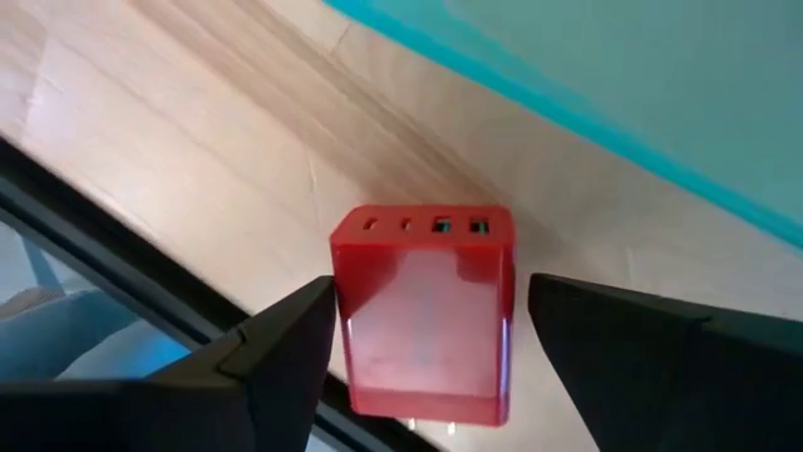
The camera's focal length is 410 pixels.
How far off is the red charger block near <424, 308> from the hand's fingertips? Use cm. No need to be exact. 1 cm
